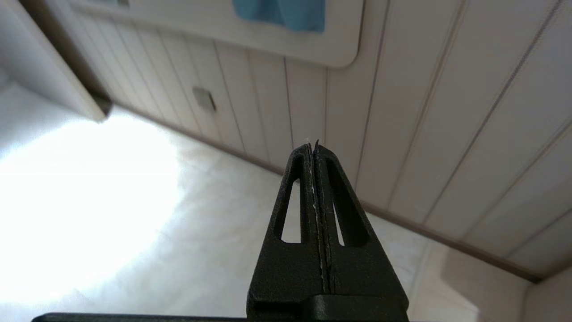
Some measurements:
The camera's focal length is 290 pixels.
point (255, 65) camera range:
75.2 centimeters.
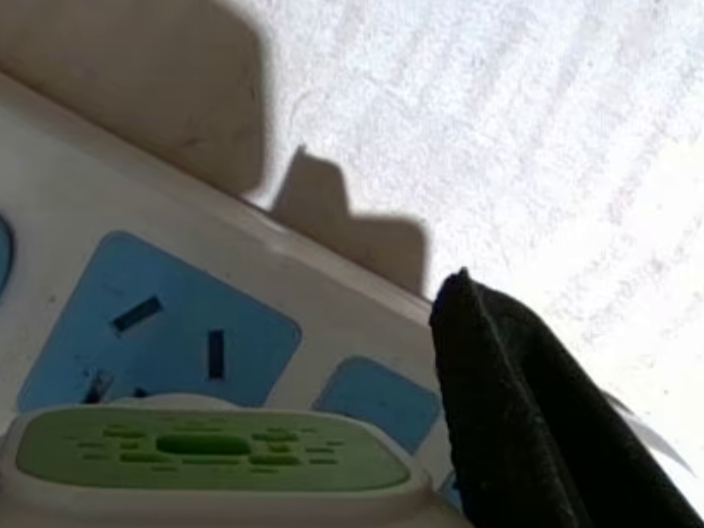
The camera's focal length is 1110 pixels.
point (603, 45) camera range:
20.6 centimeters.
